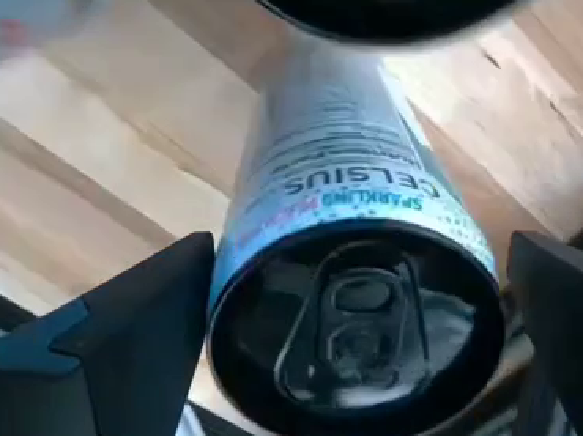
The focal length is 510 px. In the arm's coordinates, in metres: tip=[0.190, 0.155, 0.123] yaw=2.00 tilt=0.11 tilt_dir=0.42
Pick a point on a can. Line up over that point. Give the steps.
Can: at (353, 343)
Spot straight below the gripper: (368, 249)
Error right in the image: about -0.004 m
Error up in the image: about -0.007 m
Image right, in the arm's axes = (cos(yaw), sin(yaw)) = (cos(2.00), sin(2.00)) = (-0.416, 0.909)
Image up, in the arm's axes = (-sin(yaw), cos(yaw)) = (-0.909, -0.416)
Move = error right * image right + error up * image up = -0.004 * (-0.416, 0.909) + (-0.007) * (-0.909, -0.416) = (0.008, -0.001) m
New position = tip + move = (0.190, 0.155) + (0.008, -0.001) = (0.198, 0.154) m
Length of the move = sqrt(0.008^2 + (-0.001)^2) = 0.008 m
Already lined up (within 0.02 m)? 0.008 < 0.02, so yes
